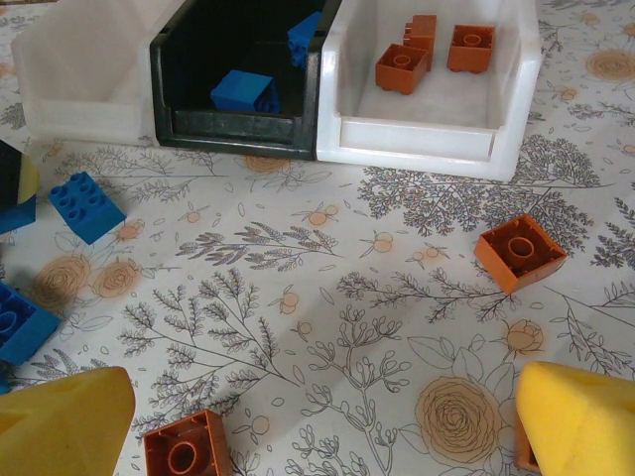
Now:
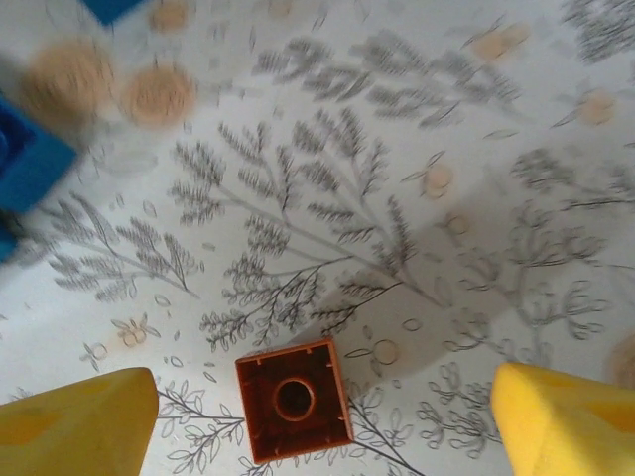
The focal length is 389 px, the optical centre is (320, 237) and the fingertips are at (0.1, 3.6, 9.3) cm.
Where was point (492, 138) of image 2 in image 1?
[322, 271]
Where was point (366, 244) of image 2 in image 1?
[245, 351]
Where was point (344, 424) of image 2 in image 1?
[215, 469]
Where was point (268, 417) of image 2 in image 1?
[163, 473]
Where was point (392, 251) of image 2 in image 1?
[262, 352]
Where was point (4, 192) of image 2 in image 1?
[6, 353]
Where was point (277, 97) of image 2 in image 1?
[190, 269]
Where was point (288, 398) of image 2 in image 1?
[179, 457]
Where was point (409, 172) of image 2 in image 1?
[272, 299]
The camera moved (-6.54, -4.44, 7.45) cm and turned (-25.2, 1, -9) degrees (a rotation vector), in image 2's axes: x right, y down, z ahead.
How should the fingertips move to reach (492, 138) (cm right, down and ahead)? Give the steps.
Match in image 1: (322, 271)
Lens distortion: small
With the camera's turn undone = (322, 271) rotated by (25.2, -1, 9) degrees = (324, 94)
Parallax in x = 324 − 492 = -168 px
Pixels from centre = 324 − 320 = 4 px
Depth = (focal length × move right − pixels from centre × move ahead) / parallax = (389 × (-6.54) − 4 × 7.45) / (-168) = (-2544.06 − 29.8) / (-168) = -2573.86 / (-168) = 15.3 cm
Right of the camera = (x − centre x) × depth / focal length = (492 − 320) × 15.3 / 389 = 6.8 cm
Down from the camera = (y − centre y) × depth / focal length = (138 − 237) × 15.3 / 389 = -3.9 cm
From the fingertips = (right, down, depth) − fingertips = (6.8, -3.9, 15.3) − (0.1, 3.6, 9.3) = (6.7, -7.5, 6.0) cm
If I closed now, would that point be between the fingertips? no
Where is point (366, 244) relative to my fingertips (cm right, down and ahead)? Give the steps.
Match in image 1: (245, 351)
Lens distortion: small
With the camera's turn undone = (245, 351) rotated by (25.2, -1, 9) degrees = (236, 164)
Parallax in x = 236 − 366 = -130 px
Pixels from centre = 236 − 320 = -84 px
Depth = (focal length × move right − pixels from centre × move ahead) / parallax = (389 × (-6.54) − (-84) × 7.45) / (-130) = (-2544.06 − (-625.8)) / (-130) = -1918.26 / (-130) = 14.8 cm
Right of the camera = (x − centre x) × depth / focal length = (366 − 320) × 14.8 / 389 = 1.8 cm
Down from the camera = (y − centre y) × depth / focal length = (244 − 237) × 14.8 / 389 = 0.3 cm
From the fingertips = (right, down, depth) − fingertips = (1.8, 0.3, 14.8) − (0.1, 3.6, 9.3) = (1.7, -3.3, 5.5) cm
If I closed now, would that point be between the fingertips? no
